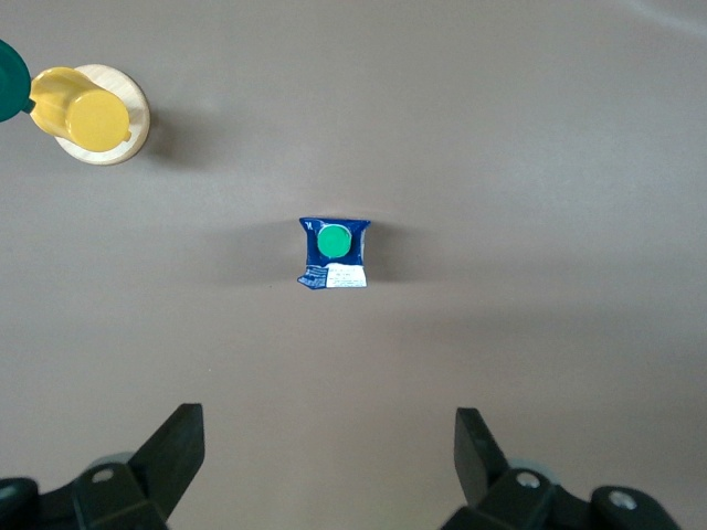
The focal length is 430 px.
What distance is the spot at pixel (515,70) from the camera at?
It's 590 millimetres away.

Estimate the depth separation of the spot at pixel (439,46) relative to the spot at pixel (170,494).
Around 456 millimetres deeper.

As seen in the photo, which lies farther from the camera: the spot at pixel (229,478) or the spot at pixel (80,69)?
The spot at pixel (229,478) is farther.

